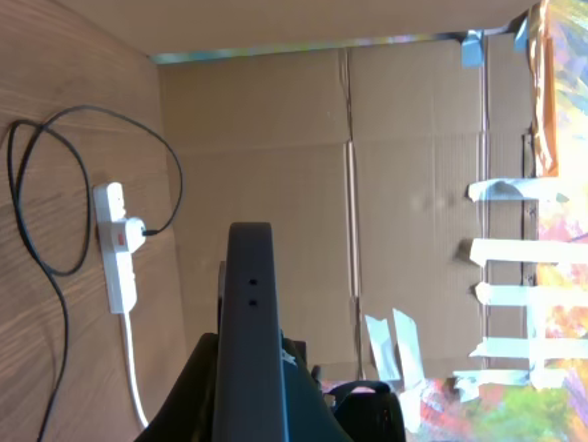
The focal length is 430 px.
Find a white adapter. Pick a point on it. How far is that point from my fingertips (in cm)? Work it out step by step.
Where the fingertips would meet: at (249, 356), depth ~ 9.5 cm
White adapter: at (121, 230), depth ~ 64.6 cm
Forward = object depth - fingertip depth = 64.6 - 9.5 = 55.1 cm
Right of the fingertips ~ -19.6 cm
Down from the fingertips ~ 0.8 cm
Straight-line distance = sqrt(forward**2 + right**2 + down**2) = sqrt(55.1**2 + (-19.6)**2 + 0.8**2) = 58.5 cm
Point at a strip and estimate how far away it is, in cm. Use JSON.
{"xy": [490, 249], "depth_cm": 100.7}
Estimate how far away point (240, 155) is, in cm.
102.3
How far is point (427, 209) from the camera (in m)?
1.00
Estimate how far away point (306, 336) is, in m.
1.07
